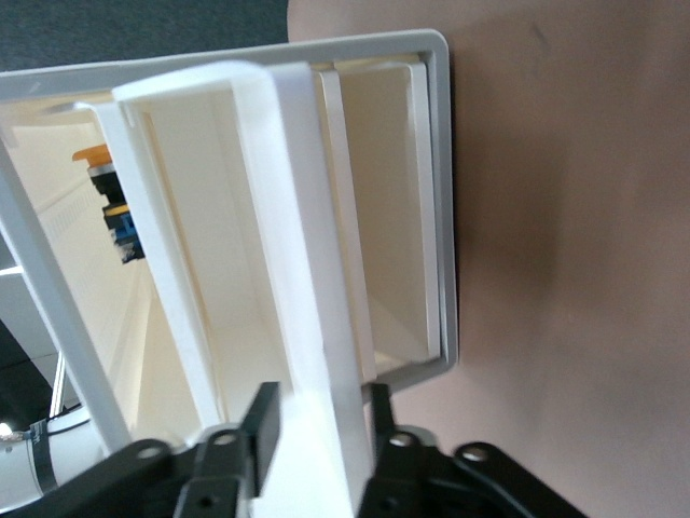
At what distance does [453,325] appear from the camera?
0.37 m

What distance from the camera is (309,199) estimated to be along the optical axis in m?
0.14

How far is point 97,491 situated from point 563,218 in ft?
0.79

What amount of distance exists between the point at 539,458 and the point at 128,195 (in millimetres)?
331

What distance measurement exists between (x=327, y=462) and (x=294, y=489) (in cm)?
6.8

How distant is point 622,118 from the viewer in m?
0.19

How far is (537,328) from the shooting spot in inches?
10.89

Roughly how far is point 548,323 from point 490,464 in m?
0.19

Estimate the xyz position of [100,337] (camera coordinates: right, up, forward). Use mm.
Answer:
(-154, -46, 259)

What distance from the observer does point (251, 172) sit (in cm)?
25.0

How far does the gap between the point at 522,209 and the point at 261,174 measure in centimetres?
16.5

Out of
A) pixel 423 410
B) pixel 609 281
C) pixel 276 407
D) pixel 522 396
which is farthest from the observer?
pixel 423 410

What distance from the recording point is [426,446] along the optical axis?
0.384 ft

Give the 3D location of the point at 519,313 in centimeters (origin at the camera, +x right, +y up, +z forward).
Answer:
(11.9, -3.5, 29.0)

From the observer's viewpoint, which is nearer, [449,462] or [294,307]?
[449,462]

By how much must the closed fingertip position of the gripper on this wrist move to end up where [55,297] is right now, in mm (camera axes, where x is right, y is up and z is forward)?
(-146, 44, 56)

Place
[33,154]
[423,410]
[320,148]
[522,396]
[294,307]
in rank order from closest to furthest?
[320,148] → [294,307] → [33,154] → [522,396] → [423,410]

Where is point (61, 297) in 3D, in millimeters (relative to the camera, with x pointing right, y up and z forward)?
(-154, -18, 222)

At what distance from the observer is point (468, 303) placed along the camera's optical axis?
34.9 centimetres

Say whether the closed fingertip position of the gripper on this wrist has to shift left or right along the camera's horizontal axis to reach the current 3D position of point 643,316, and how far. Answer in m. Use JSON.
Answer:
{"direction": "right", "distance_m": 0.156}

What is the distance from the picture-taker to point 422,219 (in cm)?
33.2

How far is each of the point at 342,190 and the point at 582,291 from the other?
0.540 feet

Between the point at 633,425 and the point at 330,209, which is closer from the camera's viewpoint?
the point at 330,209

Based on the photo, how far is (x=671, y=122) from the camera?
0.17 m

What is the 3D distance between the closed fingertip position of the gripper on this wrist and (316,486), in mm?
135

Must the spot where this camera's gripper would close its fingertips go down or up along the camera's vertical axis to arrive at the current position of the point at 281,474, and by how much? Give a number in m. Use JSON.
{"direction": "down", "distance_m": 0.080}
